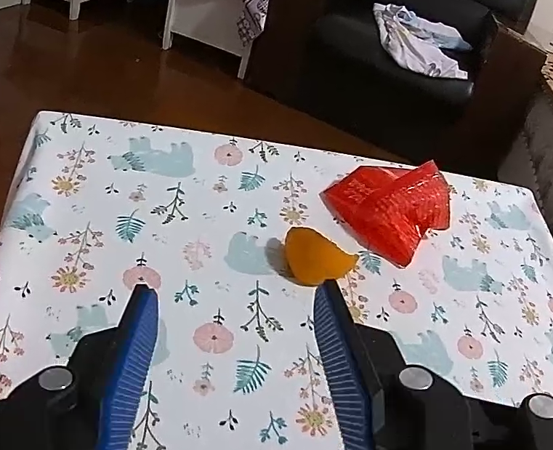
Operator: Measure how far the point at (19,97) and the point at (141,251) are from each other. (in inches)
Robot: Roughly 47.1 in in a straight line.
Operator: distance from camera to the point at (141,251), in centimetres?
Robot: Around 27.9 cm.
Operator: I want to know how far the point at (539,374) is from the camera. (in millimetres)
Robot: Depth: 285 mm.
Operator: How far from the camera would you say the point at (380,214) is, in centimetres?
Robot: Approximately 33.1 cm.
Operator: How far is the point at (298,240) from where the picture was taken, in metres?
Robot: Looks like 0.298 m.
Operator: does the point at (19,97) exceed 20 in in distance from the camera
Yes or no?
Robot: Yes
